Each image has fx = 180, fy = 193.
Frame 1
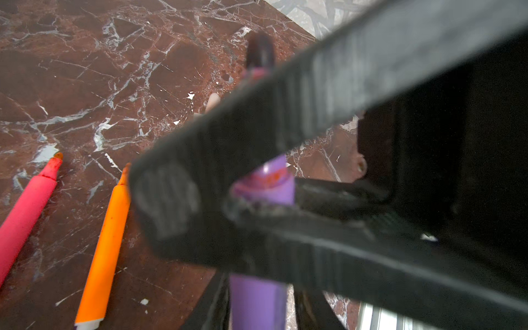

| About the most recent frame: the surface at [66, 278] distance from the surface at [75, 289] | 11mm |
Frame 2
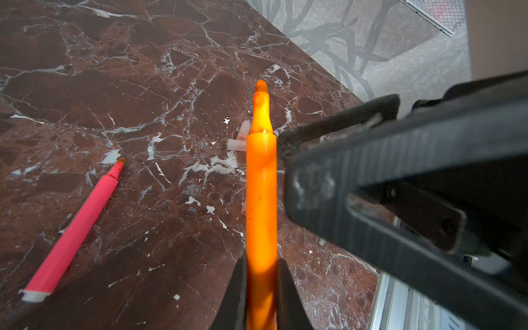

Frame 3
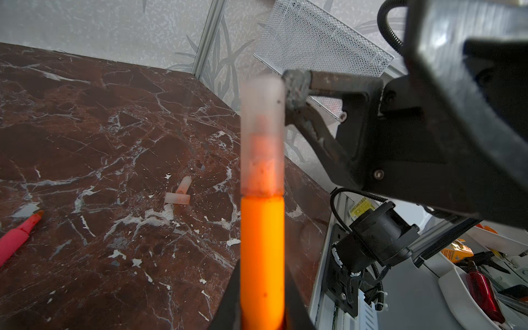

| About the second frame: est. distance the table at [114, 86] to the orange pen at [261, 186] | 297mm |
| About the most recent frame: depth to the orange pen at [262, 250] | 57mm |
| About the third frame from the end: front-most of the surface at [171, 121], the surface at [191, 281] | the surface at [191, 281] |
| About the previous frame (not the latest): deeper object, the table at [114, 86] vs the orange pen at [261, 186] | the table |
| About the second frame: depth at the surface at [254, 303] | 68mm |
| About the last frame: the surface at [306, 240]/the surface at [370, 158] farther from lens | the surface at [306, 240] |
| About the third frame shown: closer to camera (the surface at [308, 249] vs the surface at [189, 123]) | the surface at [308, 249] |
